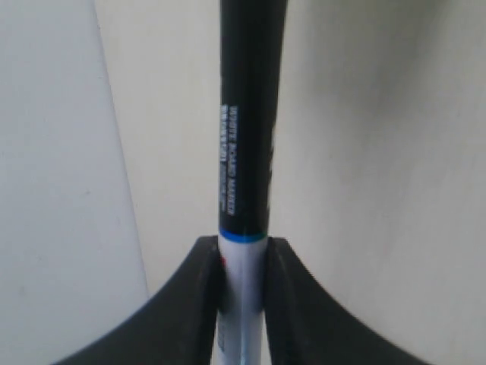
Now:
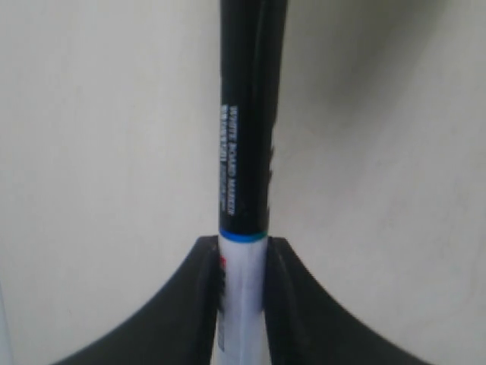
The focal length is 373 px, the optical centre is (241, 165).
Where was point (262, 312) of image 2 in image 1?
moved
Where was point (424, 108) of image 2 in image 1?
out of view
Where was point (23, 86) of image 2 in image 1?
[145, 75]
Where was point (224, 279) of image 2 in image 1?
moved
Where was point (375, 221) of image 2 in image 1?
out of view
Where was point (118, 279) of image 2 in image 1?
hidden
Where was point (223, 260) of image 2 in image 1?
moved
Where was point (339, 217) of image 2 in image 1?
[457, 80]
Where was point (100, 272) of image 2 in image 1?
hidden
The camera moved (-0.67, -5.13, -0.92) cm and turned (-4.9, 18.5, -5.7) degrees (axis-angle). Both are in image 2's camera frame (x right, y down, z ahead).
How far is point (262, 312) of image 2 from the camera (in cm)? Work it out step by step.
Same point in image 1: it moved, so can't triangulate
Estimated depth: about 10.8 cm
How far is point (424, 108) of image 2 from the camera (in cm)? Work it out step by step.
Same point in image 1: out of view, so can't triangulate
Estimated depth: about 11.0 cm
